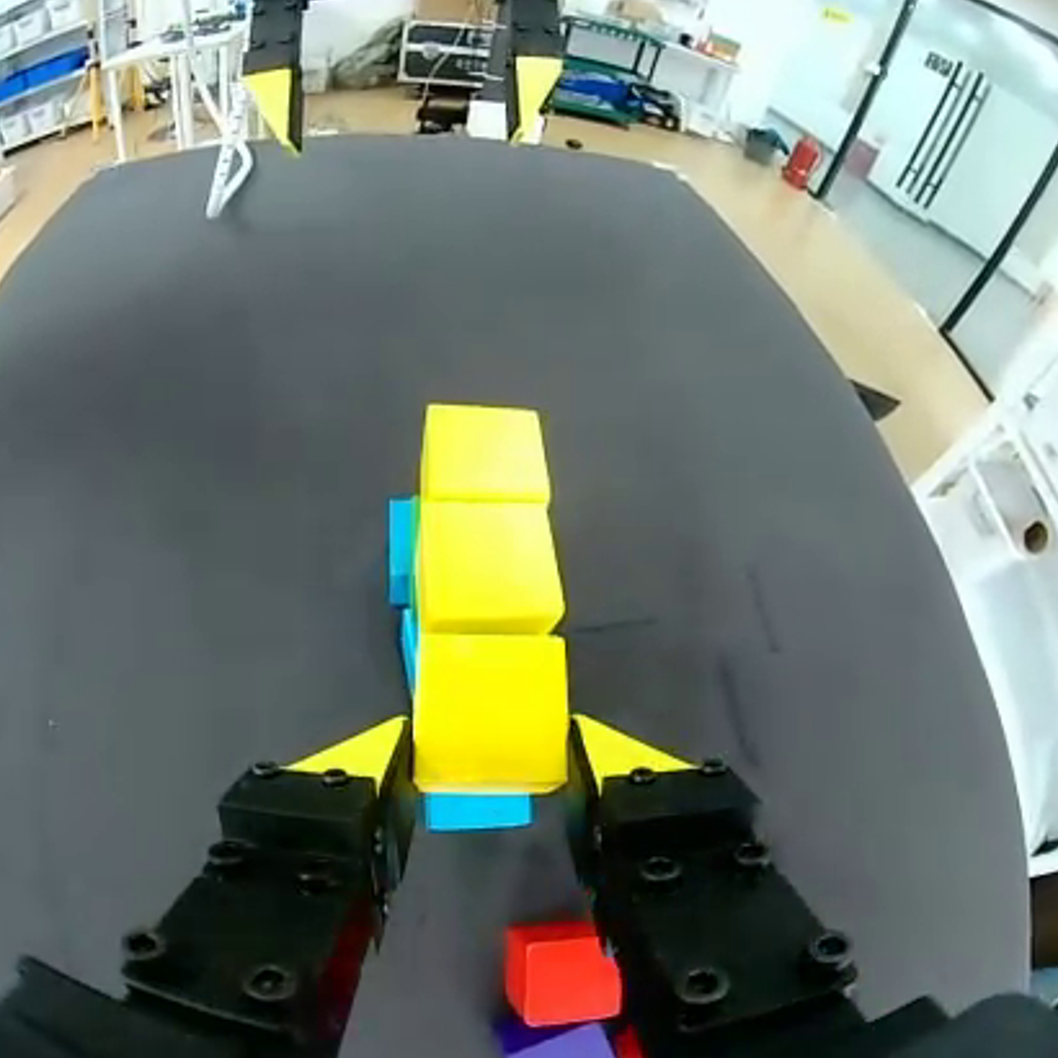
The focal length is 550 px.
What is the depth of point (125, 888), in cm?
12.4
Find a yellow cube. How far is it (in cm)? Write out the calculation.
Pixel: (489, 700)
Edges: (414, 713), (566, 713)
Size in pixels = 566 − 414 = 152 px
Real size ≈ 3.0 cm
Depth = focal length × real size ÷ size in pixels = 550 × 3.0 ÷ 152 = 10.9 cm
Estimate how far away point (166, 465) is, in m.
0.216
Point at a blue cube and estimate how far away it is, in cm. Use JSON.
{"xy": [450, 814], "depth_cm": 14.4}
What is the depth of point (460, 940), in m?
0.144
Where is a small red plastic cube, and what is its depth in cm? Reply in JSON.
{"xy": [558, 971], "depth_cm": 12.0}
